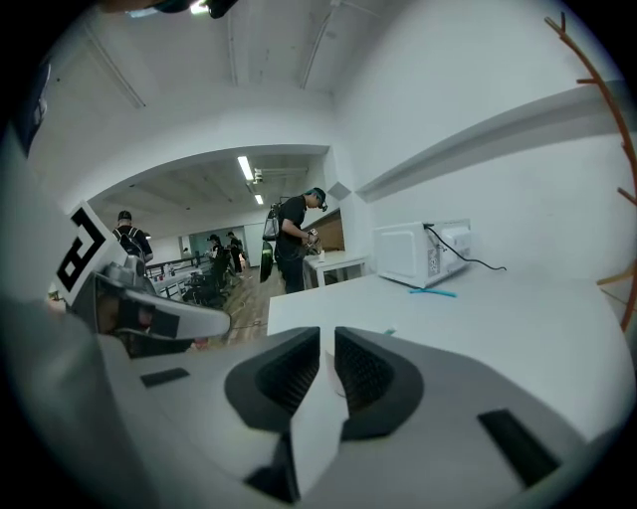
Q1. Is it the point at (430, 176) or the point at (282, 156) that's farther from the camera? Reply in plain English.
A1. That would be the point at (282, 156).

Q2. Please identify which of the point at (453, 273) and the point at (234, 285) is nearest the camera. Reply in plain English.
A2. Going with the point at (453, 273).

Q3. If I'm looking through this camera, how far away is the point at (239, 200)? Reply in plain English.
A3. The point at (239, 200) sits about 15.5 feet away.

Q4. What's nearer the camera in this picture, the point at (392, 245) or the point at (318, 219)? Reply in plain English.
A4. the point at (392, 245)

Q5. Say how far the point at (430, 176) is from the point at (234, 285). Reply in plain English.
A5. It comes to 14.6 feet.

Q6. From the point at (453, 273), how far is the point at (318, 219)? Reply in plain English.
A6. About 10.2 feet.

